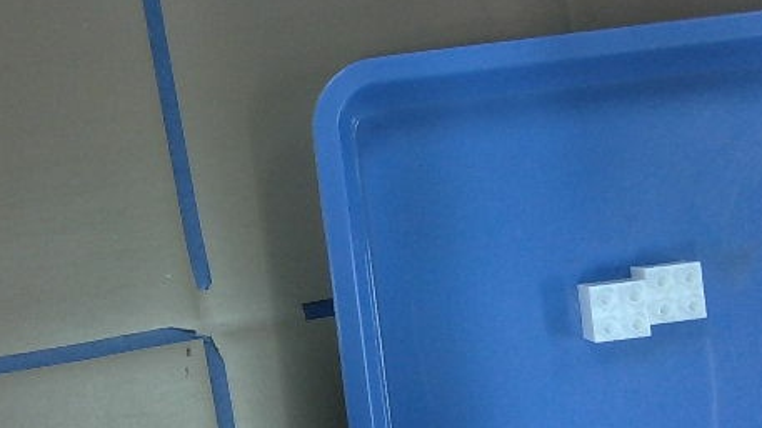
Query: Distance of the block @ (612, 305) from the lens? Use centimetres.
Result: approx. 43.2 centimeters
Query: Could you tell me the width of the block @ (612, 305)? Use centimetres.
Result: approx. 3.5 centimeters
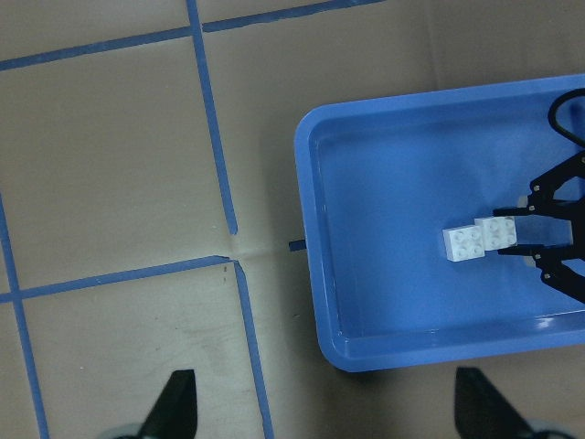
Query: Distance of the block @ (463, 242) from the lens? Use centimetres.
Result: approx. 42.8 centimeters
